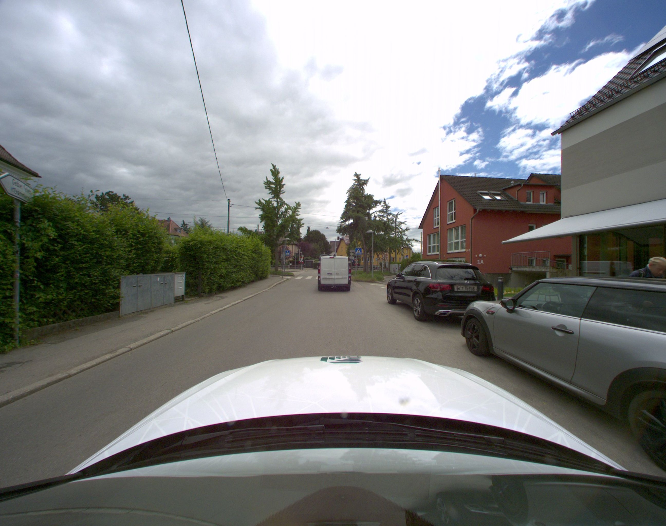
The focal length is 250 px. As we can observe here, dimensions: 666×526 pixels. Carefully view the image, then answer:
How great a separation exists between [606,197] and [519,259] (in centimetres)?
1242

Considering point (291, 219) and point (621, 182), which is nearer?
point (621, 182)

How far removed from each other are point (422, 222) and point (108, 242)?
27486mm

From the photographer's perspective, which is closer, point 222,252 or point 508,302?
point 508,302

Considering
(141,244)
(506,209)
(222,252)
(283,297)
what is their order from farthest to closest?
(506,209) → (222,252) → (283,297) → (141,244)

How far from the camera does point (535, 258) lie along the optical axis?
2020 centimetres

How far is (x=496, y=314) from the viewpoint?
376 cm

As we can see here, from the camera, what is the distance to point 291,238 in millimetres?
32147

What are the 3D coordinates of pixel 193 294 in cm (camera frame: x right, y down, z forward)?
(-640, 143, 1105)

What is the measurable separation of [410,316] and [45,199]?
28.0 feet

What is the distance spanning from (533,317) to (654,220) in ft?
17.0

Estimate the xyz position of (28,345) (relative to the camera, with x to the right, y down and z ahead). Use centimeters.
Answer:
(-562, 150, 453)

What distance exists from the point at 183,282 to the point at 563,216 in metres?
15.4

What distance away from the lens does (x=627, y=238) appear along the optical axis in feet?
33.3

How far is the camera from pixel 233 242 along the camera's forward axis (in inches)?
563

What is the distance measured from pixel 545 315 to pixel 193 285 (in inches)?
482

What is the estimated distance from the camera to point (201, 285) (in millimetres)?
11145

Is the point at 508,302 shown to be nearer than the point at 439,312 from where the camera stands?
Yes

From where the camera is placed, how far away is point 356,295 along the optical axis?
11889mm

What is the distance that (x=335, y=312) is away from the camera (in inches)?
302

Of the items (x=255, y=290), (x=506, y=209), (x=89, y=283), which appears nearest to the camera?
(x=89, y=283)

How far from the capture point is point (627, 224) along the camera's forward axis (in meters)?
5.85

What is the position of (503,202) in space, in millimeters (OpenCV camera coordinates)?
(13343, -4690, 19996)
